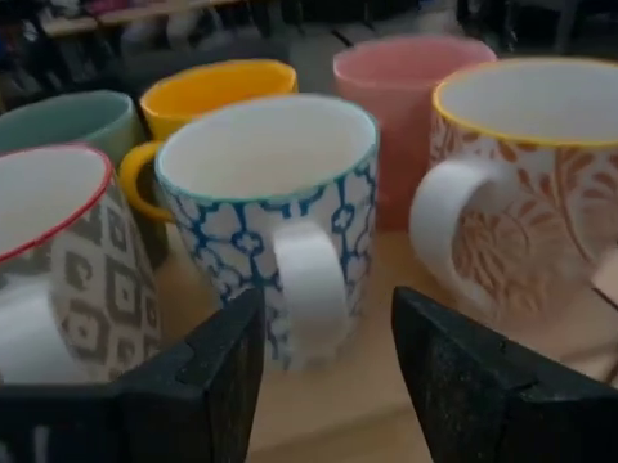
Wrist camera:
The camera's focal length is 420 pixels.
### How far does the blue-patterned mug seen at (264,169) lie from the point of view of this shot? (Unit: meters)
Depth: 0.180 m.

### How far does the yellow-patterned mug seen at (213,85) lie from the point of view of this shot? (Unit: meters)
Depth: 0.259 m.

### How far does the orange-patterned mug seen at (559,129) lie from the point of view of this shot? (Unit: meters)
Depth: 0.177 m.

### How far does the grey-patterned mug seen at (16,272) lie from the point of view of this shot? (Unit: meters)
Depth: 0.122 m.

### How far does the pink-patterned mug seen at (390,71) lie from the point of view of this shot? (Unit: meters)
Depth: 0.258 m.

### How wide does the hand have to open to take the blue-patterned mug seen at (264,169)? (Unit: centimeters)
The blue-patterned mug seen at (264,169): about 8.2 cm.

